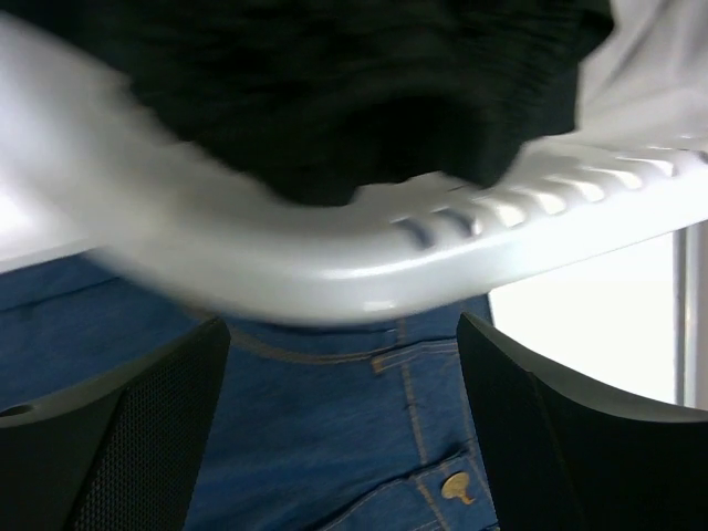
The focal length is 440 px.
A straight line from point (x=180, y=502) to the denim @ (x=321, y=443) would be 17cm long.
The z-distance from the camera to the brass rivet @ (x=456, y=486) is 30cm.
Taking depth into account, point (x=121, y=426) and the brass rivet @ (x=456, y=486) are 27cm apart.
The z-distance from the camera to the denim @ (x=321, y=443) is 27cm.
